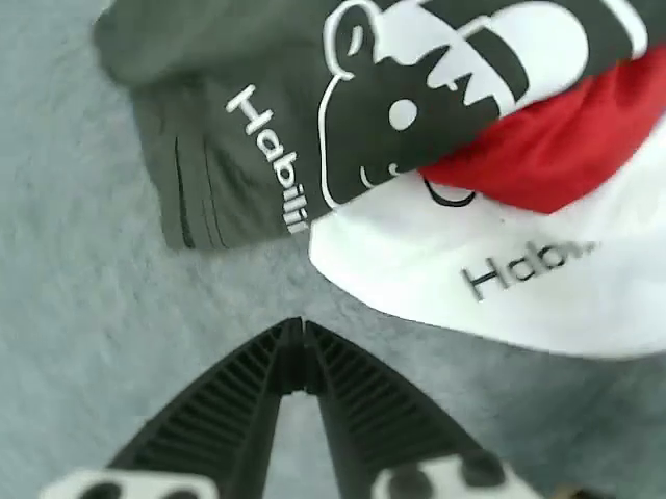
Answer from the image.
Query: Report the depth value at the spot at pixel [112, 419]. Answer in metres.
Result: 0.286
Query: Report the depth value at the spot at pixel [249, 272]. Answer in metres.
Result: 0.253
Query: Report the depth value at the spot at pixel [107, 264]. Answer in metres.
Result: 0.264
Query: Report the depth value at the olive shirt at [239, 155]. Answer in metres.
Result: 0.244
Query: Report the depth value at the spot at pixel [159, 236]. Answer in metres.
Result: 0.257
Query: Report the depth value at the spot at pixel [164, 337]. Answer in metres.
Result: 0.268
